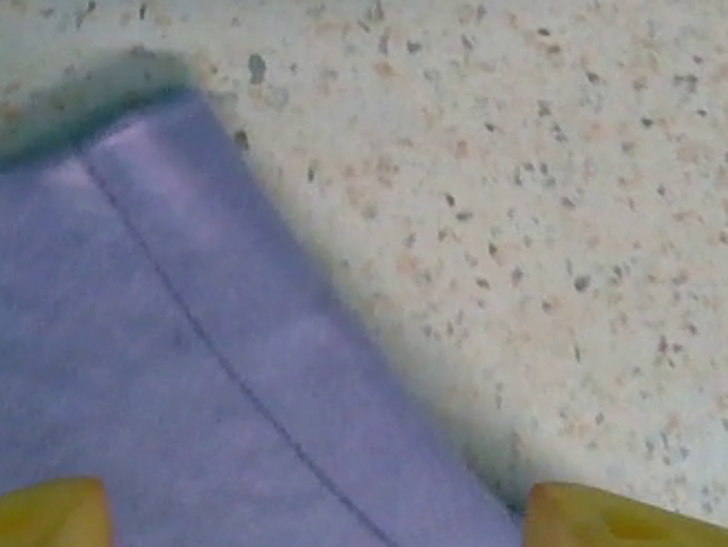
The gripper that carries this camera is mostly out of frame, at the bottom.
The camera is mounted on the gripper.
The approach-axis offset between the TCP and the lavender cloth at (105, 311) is 4.8 cm.
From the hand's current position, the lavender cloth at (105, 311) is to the left.
